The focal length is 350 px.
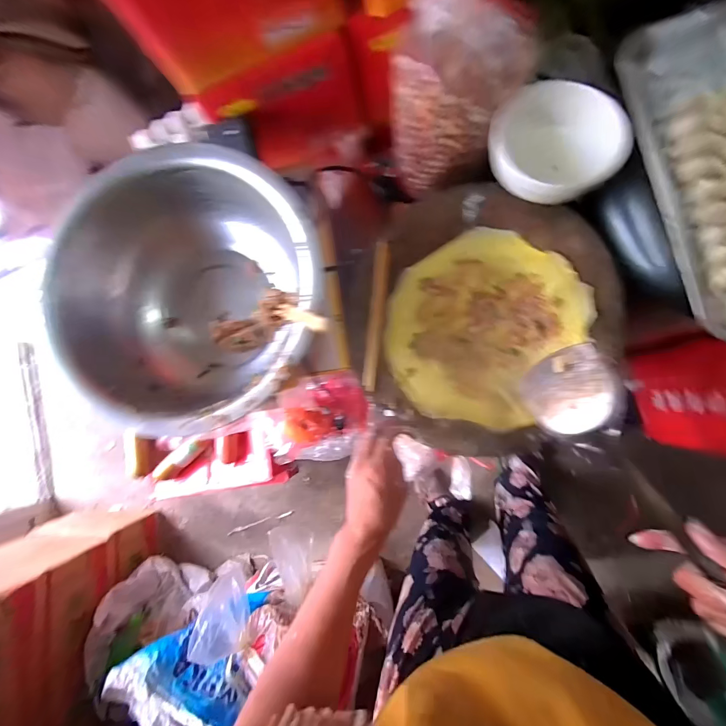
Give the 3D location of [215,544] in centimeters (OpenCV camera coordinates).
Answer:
(-55.4, 68.4, 129.8)

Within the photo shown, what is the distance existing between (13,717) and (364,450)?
1.210m

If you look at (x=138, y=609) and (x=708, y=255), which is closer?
(x=708, y=255)

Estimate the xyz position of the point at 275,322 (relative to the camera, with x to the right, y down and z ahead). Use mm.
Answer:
(-118, -54, 464)

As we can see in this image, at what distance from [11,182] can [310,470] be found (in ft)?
3.662

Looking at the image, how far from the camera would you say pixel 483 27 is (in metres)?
0.376

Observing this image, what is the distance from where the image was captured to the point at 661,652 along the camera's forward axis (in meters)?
0.757

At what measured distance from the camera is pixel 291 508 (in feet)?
4.142

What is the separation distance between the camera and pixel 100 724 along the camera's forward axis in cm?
95.8

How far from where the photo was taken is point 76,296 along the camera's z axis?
41.3 cm

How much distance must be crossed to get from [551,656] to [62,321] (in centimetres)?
59.8

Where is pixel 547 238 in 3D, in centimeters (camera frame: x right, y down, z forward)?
(25.6, -17.2, 47.9)

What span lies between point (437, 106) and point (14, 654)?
57.05 inches

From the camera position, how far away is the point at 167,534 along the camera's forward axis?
4.310ft

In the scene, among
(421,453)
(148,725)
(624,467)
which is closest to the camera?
(624,467)

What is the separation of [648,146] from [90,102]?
5.220 ft

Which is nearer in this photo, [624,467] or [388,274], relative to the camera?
[624,467]

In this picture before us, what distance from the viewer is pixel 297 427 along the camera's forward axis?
0.627 metres

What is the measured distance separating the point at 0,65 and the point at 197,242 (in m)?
1.091

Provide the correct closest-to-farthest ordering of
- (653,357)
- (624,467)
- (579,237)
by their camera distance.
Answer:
1. (624,467)
2. (579,237)
3. (653,357)

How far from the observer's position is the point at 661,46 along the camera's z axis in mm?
418

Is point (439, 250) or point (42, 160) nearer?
point (439, 250)

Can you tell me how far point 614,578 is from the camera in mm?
985
